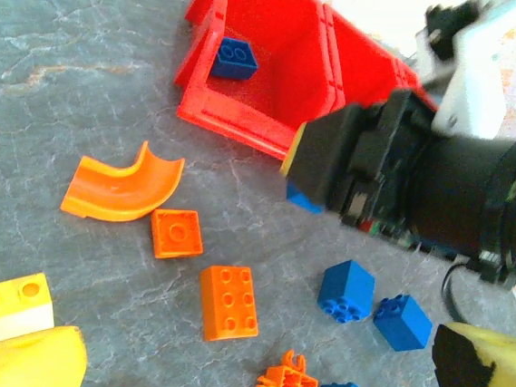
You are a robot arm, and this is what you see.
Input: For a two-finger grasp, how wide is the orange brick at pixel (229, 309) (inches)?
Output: 1.4in
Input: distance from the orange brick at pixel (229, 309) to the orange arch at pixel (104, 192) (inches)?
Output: 4.4in
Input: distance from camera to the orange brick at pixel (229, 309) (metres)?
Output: 0.237m
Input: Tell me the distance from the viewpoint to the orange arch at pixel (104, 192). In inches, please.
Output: 8.9in
